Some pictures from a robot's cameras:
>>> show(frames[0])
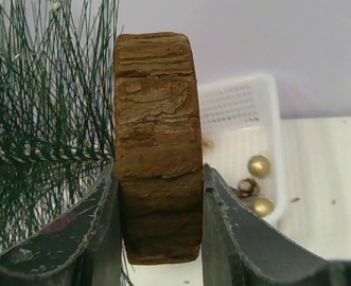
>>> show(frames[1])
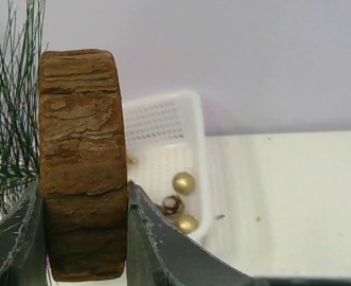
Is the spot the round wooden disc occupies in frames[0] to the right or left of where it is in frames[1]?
Right
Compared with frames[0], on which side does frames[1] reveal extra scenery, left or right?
Right
